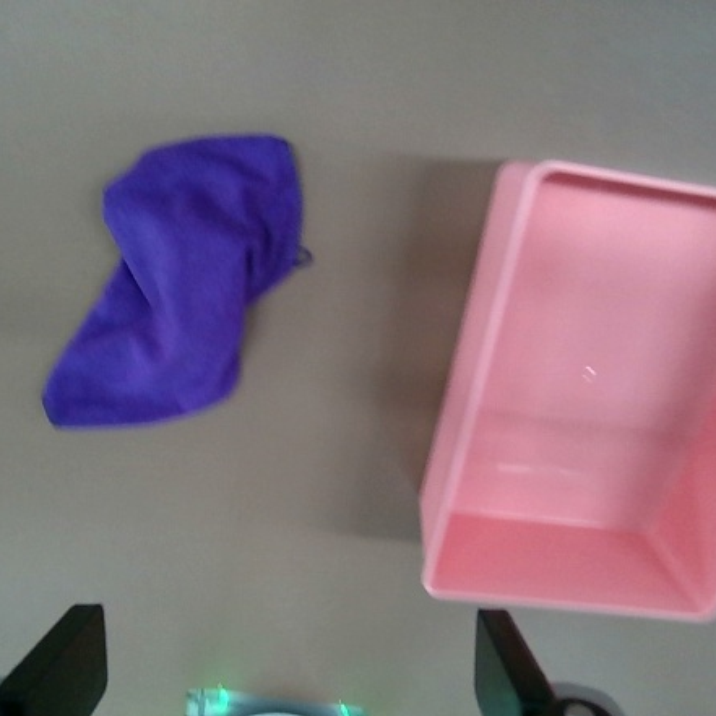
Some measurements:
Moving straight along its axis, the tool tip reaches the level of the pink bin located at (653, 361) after 345 mm.
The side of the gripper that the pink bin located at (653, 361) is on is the right.
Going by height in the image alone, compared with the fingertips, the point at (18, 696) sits lower.
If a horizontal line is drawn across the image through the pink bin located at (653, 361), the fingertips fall below it.
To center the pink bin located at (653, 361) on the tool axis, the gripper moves 268 mm to the right and 45 mm up.
